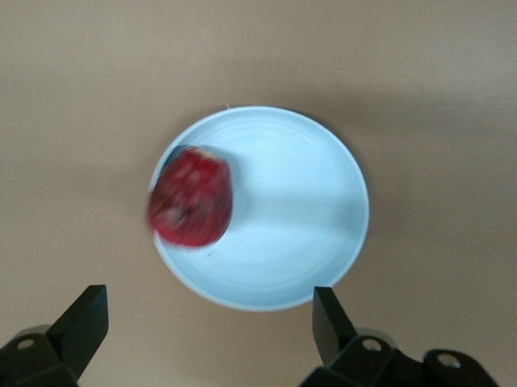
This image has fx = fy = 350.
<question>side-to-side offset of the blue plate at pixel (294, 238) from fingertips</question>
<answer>Looks like 70 millimetres right.</answer>
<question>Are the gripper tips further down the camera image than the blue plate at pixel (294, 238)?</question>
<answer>Yes.</answer>
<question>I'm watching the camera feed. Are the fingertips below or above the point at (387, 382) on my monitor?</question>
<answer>The fingertips appear above the point at (387, 382) in the 2D image.</answer>
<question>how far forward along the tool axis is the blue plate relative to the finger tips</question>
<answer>Approximately 173 millimetres.</answer>
